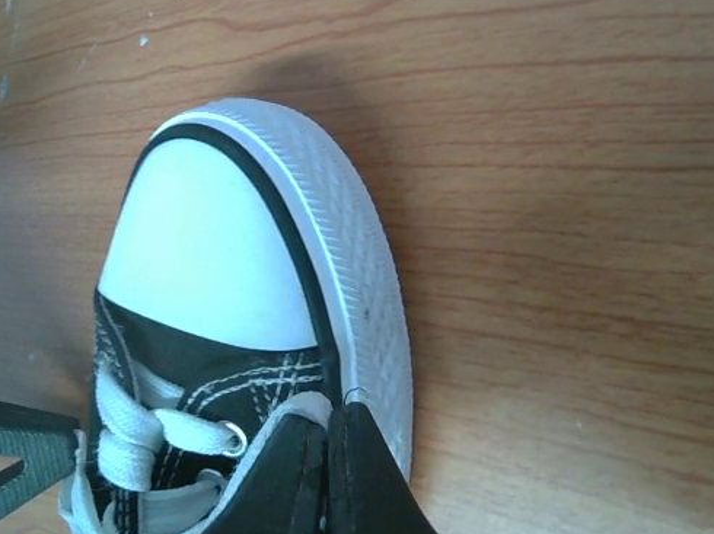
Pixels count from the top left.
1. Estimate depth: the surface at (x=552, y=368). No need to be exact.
12 cm
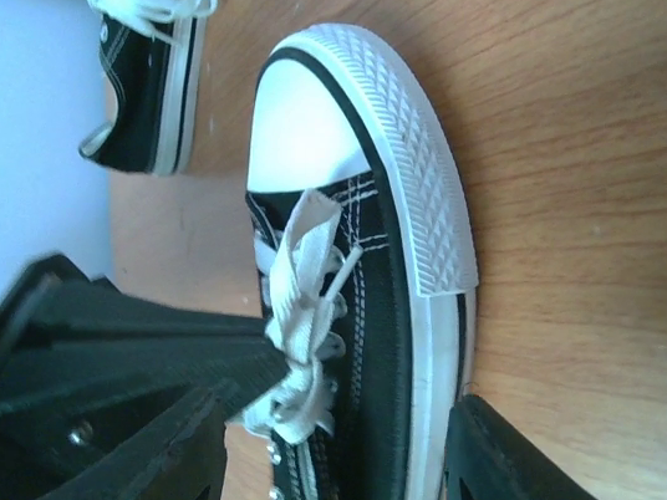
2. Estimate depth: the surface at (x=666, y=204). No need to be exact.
10 cm
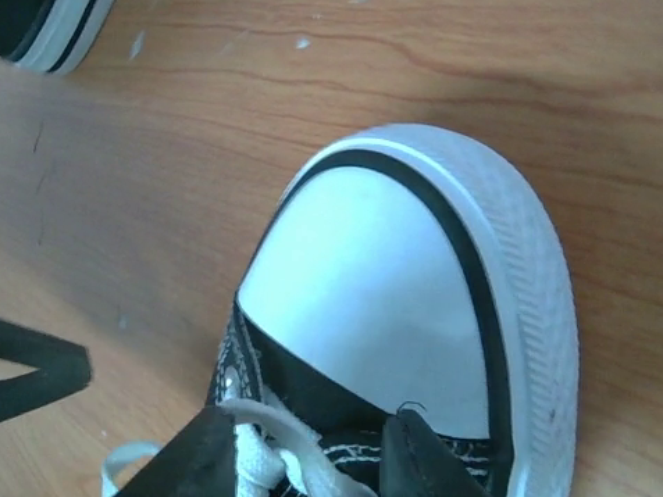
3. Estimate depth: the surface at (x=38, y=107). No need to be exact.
30 cm
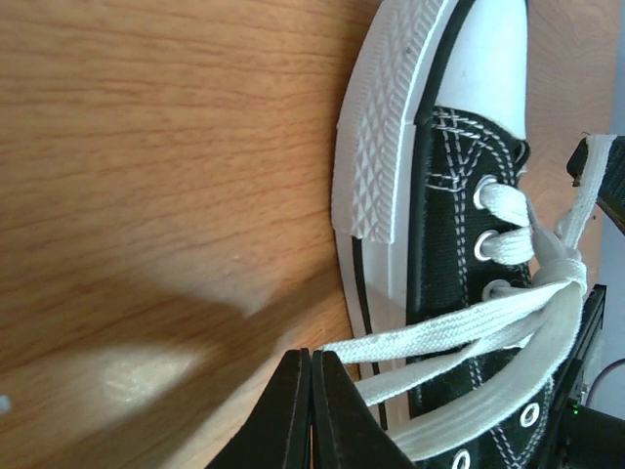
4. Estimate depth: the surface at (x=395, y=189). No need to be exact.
10 cm
